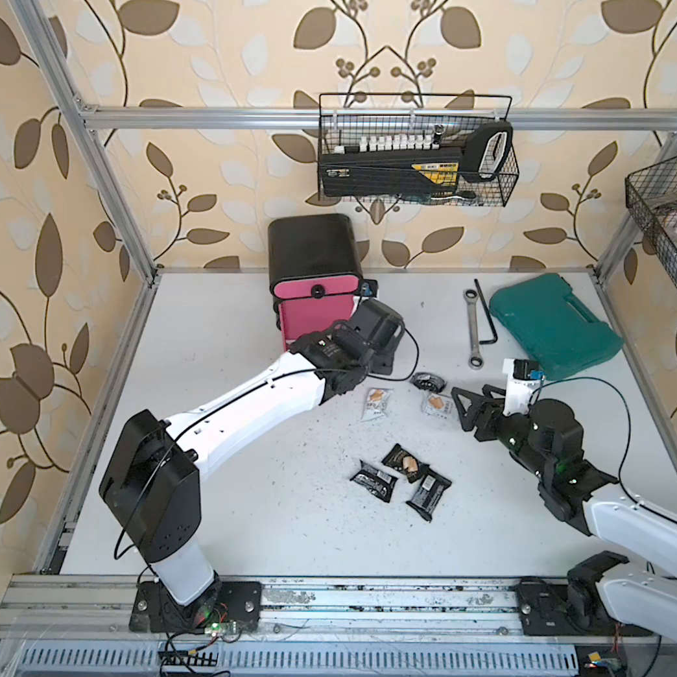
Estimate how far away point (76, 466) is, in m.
0.96
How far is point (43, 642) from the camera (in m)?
0.73
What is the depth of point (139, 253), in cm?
120.0
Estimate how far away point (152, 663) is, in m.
0.72
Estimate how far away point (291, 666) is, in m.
0.71
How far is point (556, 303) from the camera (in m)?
1.13
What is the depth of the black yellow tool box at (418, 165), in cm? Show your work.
Edges: (414, 134), (422, 196)
Real span ≈ 10.9 cm
Apparent span = √((422 - 414)² + (196 - 134)²) = 63 px
Focal length ≈ 480 px
Distance from the camera = focal length · real span / apparent span = 480 · 10.9 / 63 = 83.0 cm
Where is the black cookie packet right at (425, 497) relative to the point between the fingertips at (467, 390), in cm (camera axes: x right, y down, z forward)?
-7.5, 19.2, 0.0
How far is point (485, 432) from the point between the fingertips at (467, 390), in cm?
11.0
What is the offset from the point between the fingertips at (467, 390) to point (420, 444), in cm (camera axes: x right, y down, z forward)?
-7.2, 11.8, 8.2
